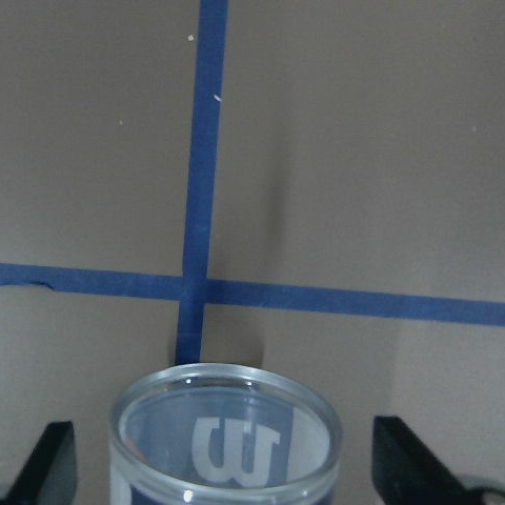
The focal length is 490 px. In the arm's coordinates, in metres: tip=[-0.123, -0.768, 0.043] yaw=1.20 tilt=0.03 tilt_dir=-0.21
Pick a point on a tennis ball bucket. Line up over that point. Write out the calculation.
Tennis ball bucket: pixel (206, 433)
Spot straight below the gripper: (214, 385)
Error right in the image ≈ -0.003 m
Error up in the image ≈ -0.022 m
Image right, in the arm's axes = (cos(yaw), sin(yaw)) = (cos(1.20), sin(1.20)) = (0.362, 0.932)
Image up, in the arm's axes = (-sin(yaw), cos(yaw)) = (-0.932, 0.362)
Move = error right · image right + error up · image up = -0.003 · (0.362, 0.932) + (-0.022) · (-0.932, 0.362) = (0.019, -0.011) m
New position = tip + move = (-0.123, -0.768) + (0.019, -0.011) = (-0.104, -0.779) m
Distance to move = √(0.019² + (-0.011)²) = 0.022 m
Lined up before moving (within 0.02 m)? 0.022 ≥ 0.02, so no
